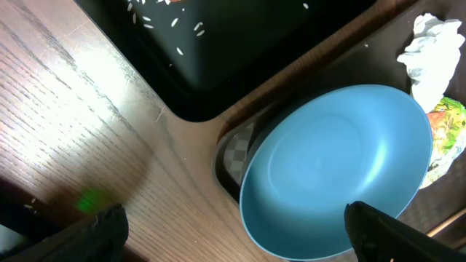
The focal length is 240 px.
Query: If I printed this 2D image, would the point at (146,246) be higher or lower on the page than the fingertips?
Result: Lower
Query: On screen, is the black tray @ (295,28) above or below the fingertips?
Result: Above
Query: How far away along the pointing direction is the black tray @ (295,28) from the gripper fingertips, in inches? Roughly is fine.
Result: 6 inches
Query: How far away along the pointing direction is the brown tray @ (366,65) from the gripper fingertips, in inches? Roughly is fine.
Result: 7 inches
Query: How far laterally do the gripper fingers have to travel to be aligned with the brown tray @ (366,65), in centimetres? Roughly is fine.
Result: Right 13 centimetres
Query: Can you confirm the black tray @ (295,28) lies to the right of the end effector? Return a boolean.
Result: True
